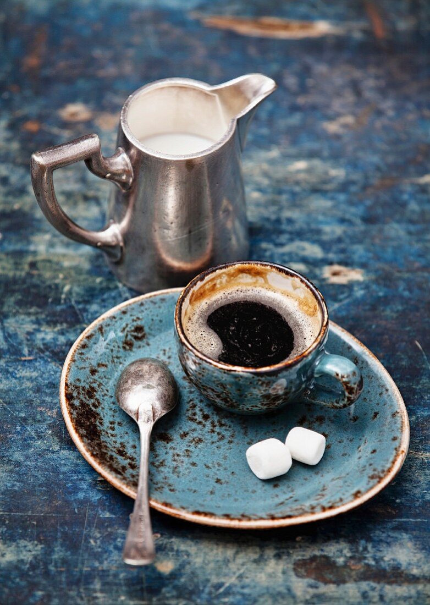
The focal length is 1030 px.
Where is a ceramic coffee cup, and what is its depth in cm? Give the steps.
Position in the image: (274, 377)
Edges: (183, 290), (354, 400)
Span in pixels = sqrt((354 - 183)^2 + (400 - 290)^2) = 203 px
Actual span ≈ 8.6 cm
Distance from the camera = focal length * actual span / span in pixels = 1030 * 8.6 / 203 = 43.6 cm
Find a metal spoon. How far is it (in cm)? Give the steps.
Position in the image: (145, 410)
Edges: (138, 564), (147, 357)
Span in pixels = sqrt((147 - 138)^2 + (564 - 357)^2) = 207 px
Actual span ≈ 9.0 cm
Distance from the camera = focal length * actual span / span in pixels = 1030 * 9.0 / 207 = 44.8 cm
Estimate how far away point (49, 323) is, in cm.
50.6
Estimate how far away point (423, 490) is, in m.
0.439
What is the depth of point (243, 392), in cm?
42.5
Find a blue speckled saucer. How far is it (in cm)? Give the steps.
Position in the image: (224, 436)
Edges: (60, 390), (396, 472)
Span in pixels = sqrt((396 - 60)^2 + (472 - 390)^2) = 346 px
Actual span ≈ 14.8 cm
Distance from the camera = focal length * actual span / span in pixels = 1030 * 14.8 / 346 = 44.1 cm
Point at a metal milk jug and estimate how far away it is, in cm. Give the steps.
Position in the image: (165, 181)
Edges: (108, 259), (251, 73)
Span in pixels = sqrt((251 - 108)^2 + (259 - 73)^2) = 235 px
Actual span ≈ 11.3 cm
Distance from the camera = focal length * actual span / span in pixels = 1030 * 11.3 / 235 = 49.5 cm
